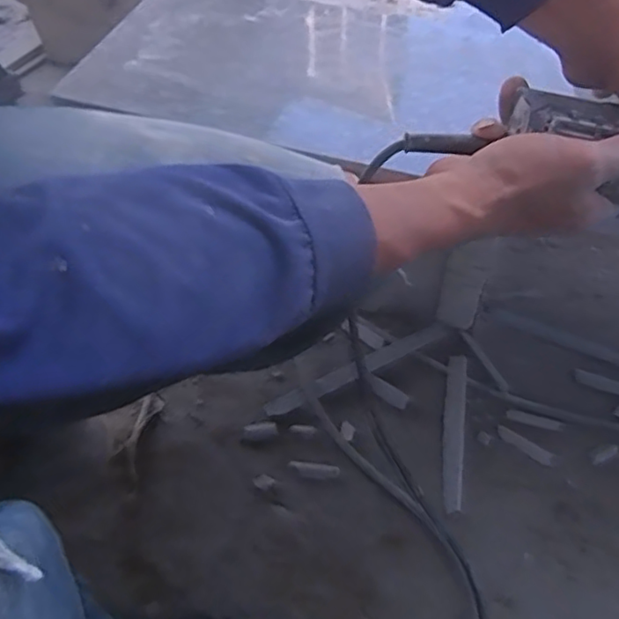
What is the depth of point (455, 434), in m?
0.61
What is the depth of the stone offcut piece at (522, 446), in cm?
61.6
